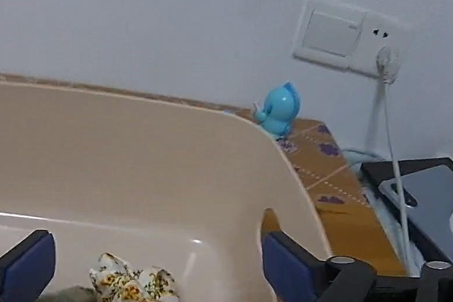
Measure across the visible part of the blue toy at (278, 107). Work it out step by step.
Real span ≈ 4.5 cm
Opposite edges: (265, 97), (294, 119)
Apparent span = √((294 - 265)² + (119 - 97)²) = 36 px
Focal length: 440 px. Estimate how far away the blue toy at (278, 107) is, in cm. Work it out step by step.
Distance = focal length · real span / apparent span = 440 · 4.5 / 36 = 55.0 cm
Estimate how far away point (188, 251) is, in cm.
34.3
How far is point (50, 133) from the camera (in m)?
0.314
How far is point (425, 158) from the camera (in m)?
0.658
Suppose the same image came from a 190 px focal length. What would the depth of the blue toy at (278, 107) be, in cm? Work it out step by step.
Distance = focal length · real span / apparent span = 190 · 4.5 / 36 = 23.8 cm
